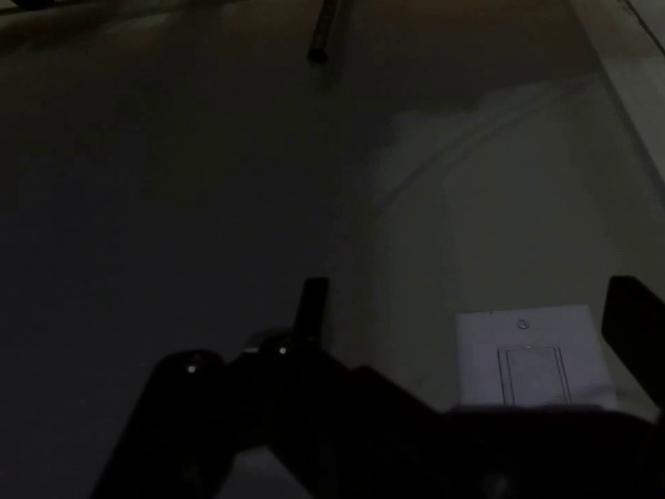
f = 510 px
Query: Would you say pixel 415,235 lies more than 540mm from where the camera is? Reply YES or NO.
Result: NO
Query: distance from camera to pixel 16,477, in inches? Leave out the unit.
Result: 12.0
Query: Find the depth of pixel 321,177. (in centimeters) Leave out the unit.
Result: 43.3
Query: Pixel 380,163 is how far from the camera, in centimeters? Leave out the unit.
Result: 42.9
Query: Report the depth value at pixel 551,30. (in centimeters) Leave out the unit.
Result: 52.6
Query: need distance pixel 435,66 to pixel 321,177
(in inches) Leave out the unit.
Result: 7.7
